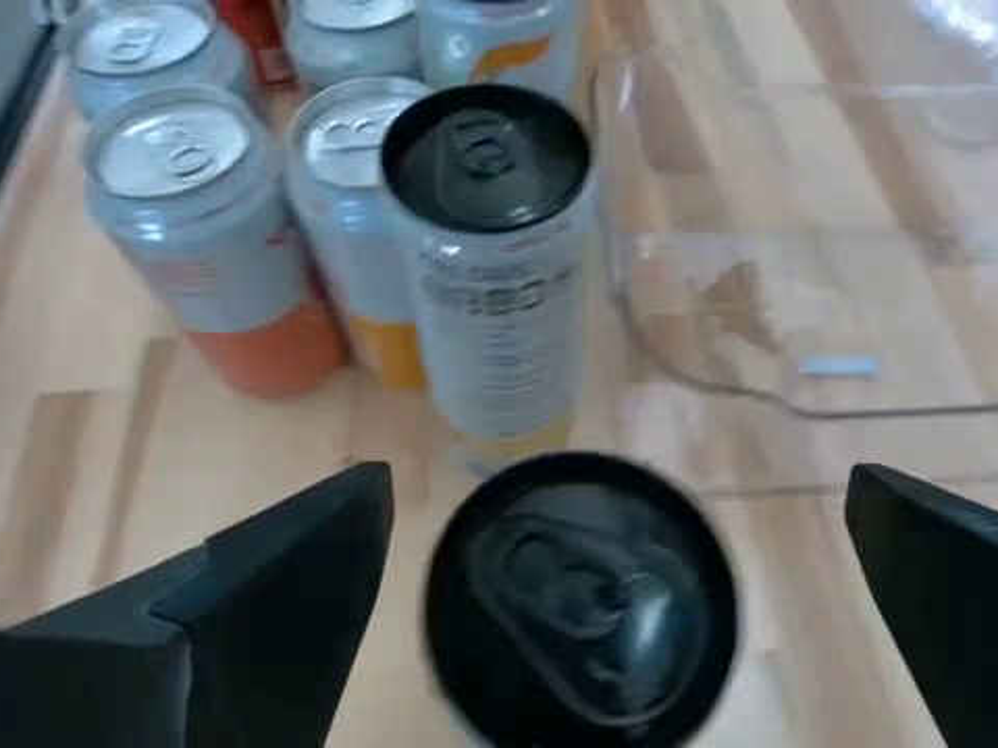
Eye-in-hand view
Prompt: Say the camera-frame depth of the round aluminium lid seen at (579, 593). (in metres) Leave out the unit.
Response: 0.119

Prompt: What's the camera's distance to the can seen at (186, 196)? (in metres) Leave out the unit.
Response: 0.211

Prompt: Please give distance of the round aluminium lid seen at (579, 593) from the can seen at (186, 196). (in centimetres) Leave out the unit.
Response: 17.9

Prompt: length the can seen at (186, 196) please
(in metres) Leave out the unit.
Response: 0.124

